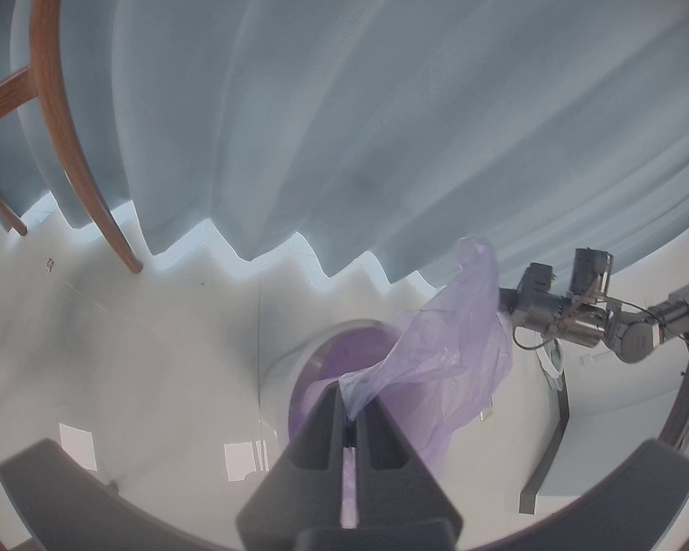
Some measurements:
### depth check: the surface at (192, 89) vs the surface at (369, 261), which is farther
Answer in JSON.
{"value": "surface at (369, 261)"}

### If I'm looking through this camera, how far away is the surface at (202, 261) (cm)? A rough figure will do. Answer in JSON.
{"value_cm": 42}

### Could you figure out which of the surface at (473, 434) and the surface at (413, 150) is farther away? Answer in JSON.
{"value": "surface at (473, 434)"}

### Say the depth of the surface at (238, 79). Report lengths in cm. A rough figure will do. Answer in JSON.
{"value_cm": 19}

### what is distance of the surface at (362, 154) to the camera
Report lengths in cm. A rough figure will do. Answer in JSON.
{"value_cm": 32}

